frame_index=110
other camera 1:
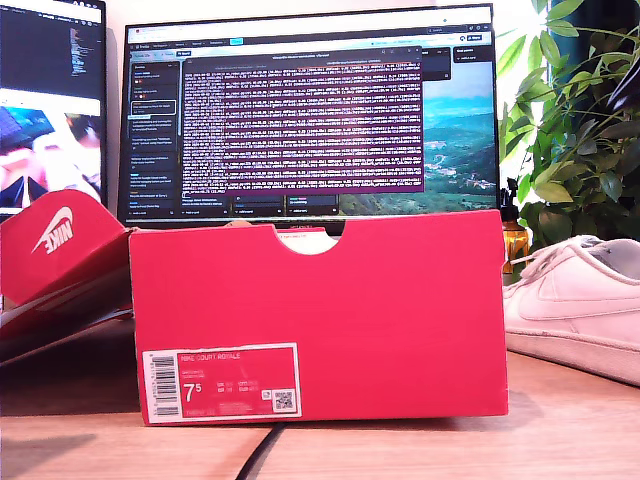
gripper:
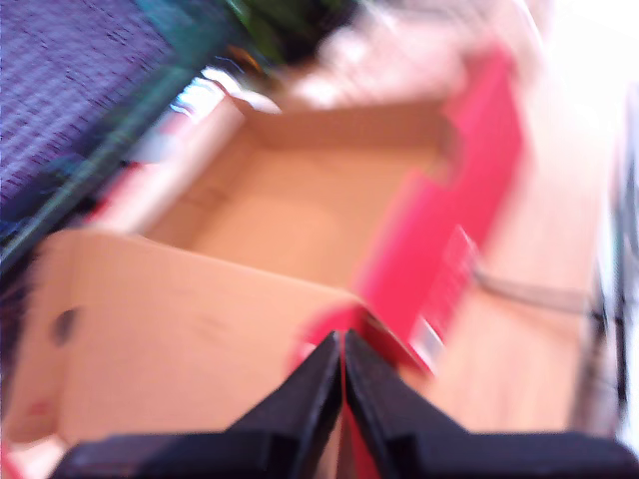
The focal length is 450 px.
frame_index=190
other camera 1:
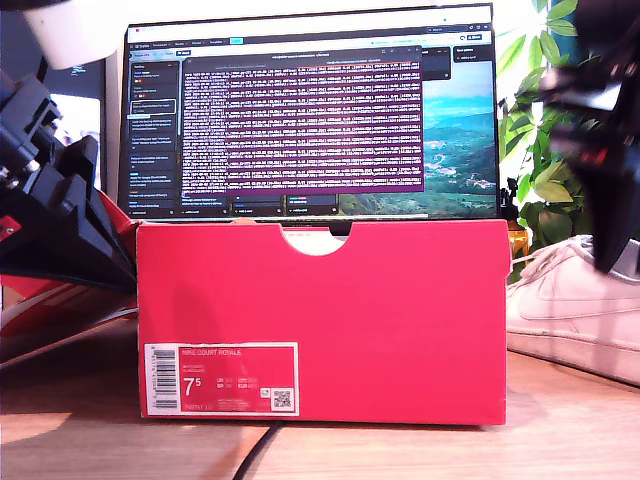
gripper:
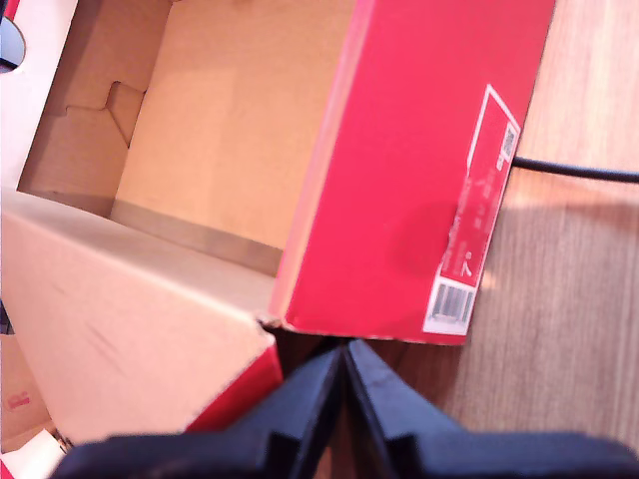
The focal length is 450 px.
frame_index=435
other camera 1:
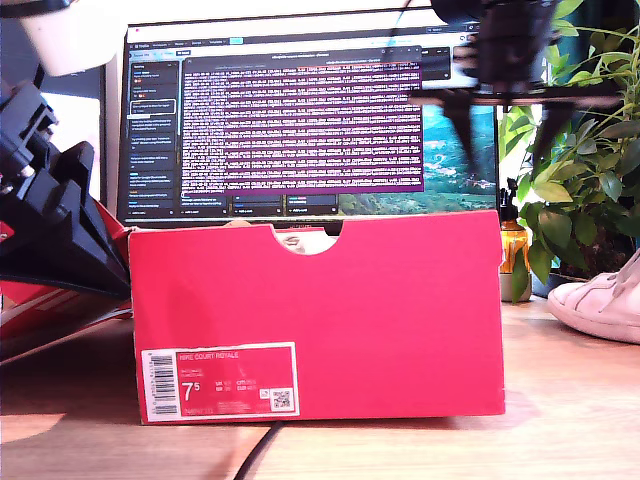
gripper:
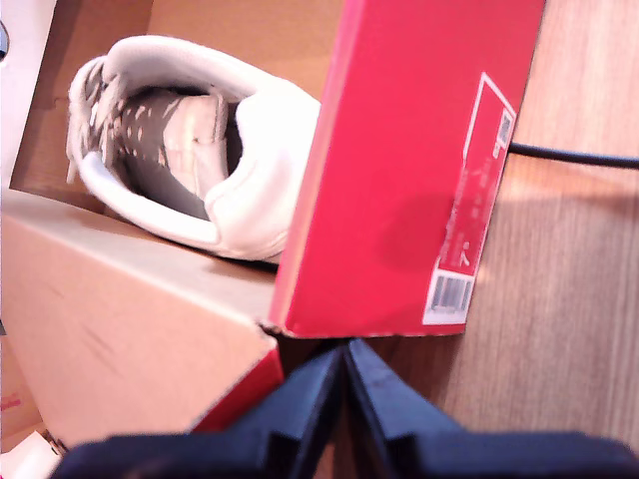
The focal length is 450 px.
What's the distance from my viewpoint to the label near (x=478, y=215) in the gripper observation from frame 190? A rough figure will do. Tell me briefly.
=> 170 mm from the camera.
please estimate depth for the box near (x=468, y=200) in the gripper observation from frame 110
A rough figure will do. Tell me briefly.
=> Maybe 299 mm.
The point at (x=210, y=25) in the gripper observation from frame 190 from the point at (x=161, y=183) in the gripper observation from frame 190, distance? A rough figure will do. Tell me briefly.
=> Roughly 127 mm.
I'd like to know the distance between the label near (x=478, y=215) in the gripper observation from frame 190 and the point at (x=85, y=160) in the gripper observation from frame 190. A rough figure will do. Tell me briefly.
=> roughly 325 mm
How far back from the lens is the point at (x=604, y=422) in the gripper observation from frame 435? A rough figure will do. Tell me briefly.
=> About 156 mm.
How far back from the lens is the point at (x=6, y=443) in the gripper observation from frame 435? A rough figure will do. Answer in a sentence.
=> It's 328 mm away.
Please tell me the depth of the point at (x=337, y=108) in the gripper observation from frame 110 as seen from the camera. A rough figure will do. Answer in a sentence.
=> It's about 443 mm away.
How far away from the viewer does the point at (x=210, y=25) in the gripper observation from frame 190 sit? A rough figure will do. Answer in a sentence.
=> Its depth is about 350 mm.
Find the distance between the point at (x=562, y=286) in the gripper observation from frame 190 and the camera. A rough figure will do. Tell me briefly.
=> 174 mm, roughly.
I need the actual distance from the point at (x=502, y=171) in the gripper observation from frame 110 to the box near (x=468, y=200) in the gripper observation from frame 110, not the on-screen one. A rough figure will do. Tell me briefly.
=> Somewhere around 59 mm.
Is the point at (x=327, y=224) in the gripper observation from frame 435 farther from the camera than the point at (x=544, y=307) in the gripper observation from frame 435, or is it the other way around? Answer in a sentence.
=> It's the point at (x=544, y=307) in the gripper observation from frame 435.
